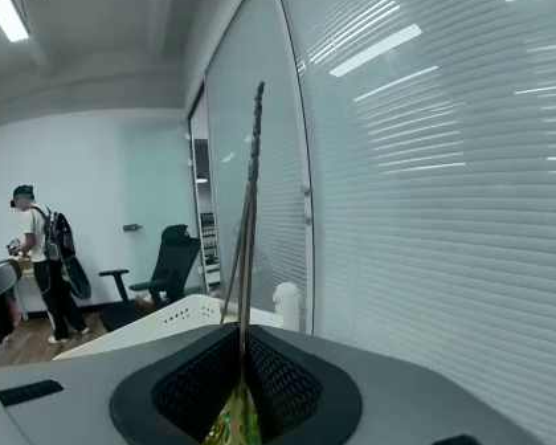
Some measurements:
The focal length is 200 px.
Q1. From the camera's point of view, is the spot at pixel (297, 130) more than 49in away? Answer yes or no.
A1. No

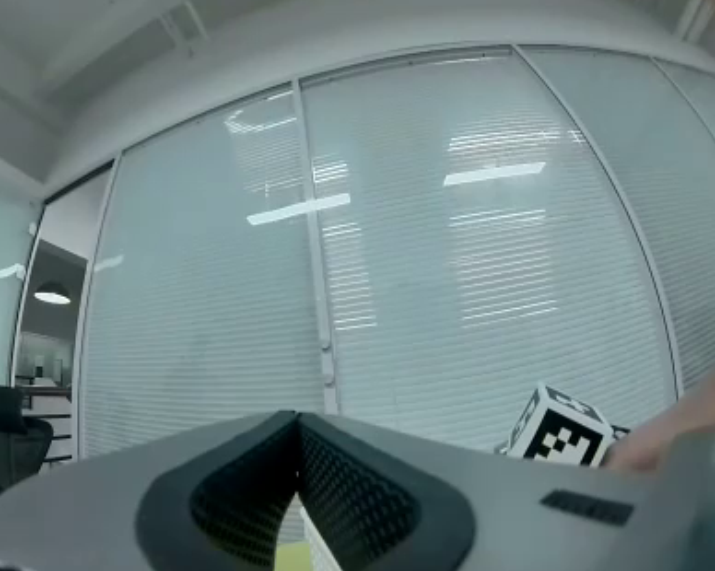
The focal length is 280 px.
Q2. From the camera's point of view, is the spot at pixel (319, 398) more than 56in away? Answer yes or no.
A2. No

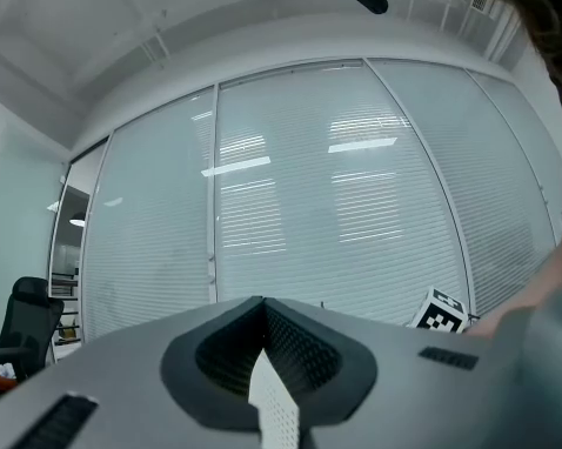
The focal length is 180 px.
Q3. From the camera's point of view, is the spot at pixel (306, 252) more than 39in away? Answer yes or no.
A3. No

